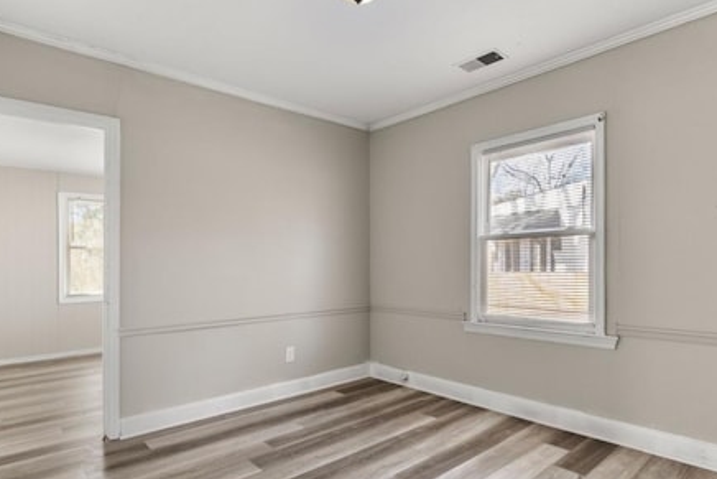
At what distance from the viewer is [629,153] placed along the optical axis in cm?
279

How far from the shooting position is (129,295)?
10.6 ft

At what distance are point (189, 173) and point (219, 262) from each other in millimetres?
708

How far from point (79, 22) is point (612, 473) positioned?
3995 millimetres

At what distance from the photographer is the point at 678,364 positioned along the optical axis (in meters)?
2.52

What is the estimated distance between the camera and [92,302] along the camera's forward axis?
21.0 feet

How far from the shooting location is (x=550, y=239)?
3206 mm

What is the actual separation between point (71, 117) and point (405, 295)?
290 cm

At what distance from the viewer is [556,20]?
2.69 m

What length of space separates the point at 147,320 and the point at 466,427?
94.4 inches

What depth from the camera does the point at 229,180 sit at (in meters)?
3.74

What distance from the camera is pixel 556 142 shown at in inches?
126

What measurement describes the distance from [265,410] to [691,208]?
3.25 metres

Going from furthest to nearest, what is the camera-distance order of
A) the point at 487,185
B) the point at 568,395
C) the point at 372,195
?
the point at 372,195
the point at 487,185
the point at 568,395

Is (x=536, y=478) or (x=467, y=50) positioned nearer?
(x=536, y=478)

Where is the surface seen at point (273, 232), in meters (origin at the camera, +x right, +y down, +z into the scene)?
(-0.72, -0.05, 3.99)

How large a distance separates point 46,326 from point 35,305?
0.31m

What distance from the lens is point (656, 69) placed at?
8.87ft

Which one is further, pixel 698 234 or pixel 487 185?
pixel 487 185

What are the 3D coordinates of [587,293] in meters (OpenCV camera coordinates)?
(1.55, 0.37, 2.96)

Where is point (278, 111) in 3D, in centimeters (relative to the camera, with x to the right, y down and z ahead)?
(-68, -111, 408)

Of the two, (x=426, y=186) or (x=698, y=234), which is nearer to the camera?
(x=698, y=234)

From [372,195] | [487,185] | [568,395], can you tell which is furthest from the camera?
[372,195]
